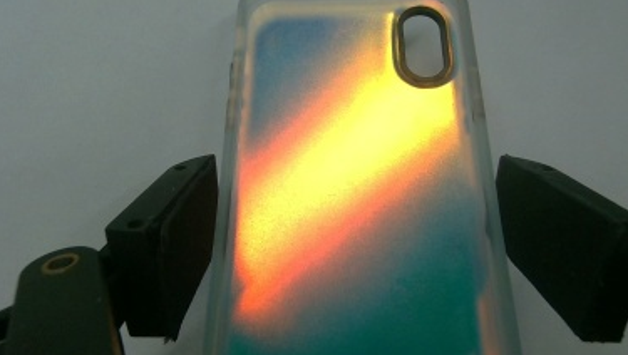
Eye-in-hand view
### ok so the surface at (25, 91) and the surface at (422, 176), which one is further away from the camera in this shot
The surface at (25, 91)

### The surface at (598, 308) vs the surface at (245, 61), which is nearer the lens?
The surface at (598, 308)

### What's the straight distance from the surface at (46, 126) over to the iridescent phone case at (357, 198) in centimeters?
Approximately 11.1cm

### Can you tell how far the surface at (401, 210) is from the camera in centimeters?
Approximately 8.3cm

